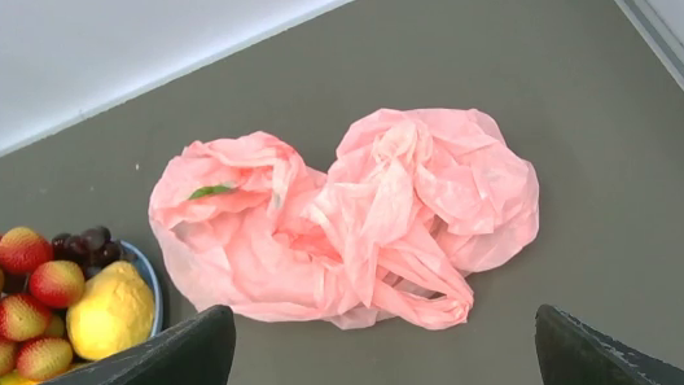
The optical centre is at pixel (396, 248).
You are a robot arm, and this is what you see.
How is the yellow lemon positioned relative to the gripper's fingertips? Answer with x, y, z in millimetres, where the camera axes are x right, y down, z forward.
-233, 32, 266

